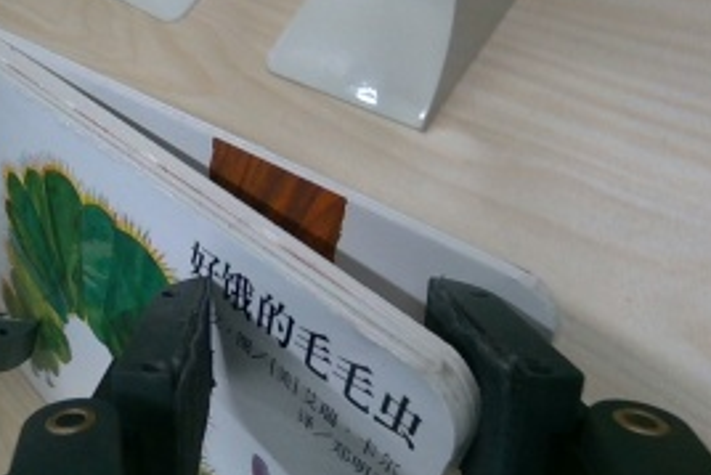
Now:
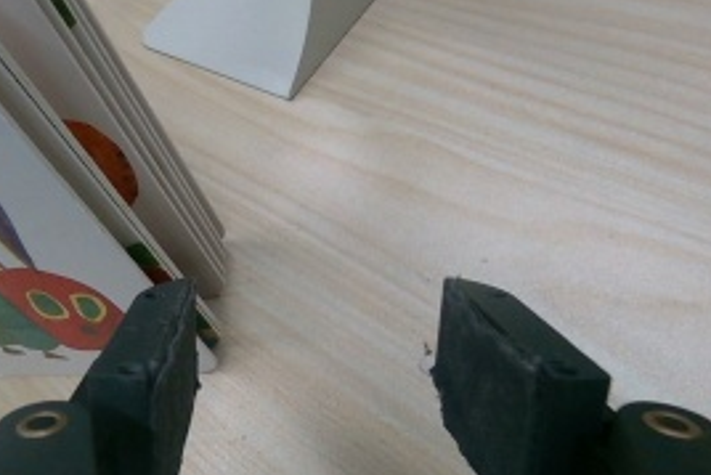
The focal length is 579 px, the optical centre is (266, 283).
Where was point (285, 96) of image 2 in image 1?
[419, 128]
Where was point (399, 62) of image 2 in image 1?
[532, 89]
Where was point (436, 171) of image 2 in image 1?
[576, 207]
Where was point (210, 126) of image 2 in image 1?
[346, 158]
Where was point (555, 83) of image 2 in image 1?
[700, 112]
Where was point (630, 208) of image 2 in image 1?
out of view
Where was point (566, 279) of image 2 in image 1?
out of view
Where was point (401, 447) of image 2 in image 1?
hidden
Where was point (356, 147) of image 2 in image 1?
[494, 181]
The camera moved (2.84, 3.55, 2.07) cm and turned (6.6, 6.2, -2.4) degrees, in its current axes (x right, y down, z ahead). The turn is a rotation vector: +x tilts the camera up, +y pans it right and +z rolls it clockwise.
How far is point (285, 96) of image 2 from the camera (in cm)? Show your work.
In image 1: (419, 128)
Lens distortion: small
With the camera's turn undone = (419, 128) rotated by (-6.6, -6.2, 2.4) degrees = (356, 205)
Parallax in y = 205 − 96 = 109 px
Pixels from centre = 205 − 283 = -78 px
Depth = (focal length × move down − pixels from centre × move ahead) / parallax = (579 × 3.55 − (-78) × 2.07) / 109 = (2055.45 − (-161.46)) / 109 = 2216.91 / 109 = 20.3 cm
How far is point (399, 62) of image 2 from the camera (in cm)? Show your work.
In image 1: (532, 89)
Lens distortion: small
With the camera's turn undone = (532, 89) rotated by (-6.6, -6.2, 2.4) degrees = (459, 176)
Parallax in y = 176 − 62 = 114 px
Pixels from centre = 176 − 283 = -107 px
Depth = (focal length × move down − pixels from centre × move ahead) / parallax = (579 × 3.55 − (-107) × 2.07) / 114 = (2055.45 − (-221.49)) / 114 = 2276.94 / 114 = 20.0 cm
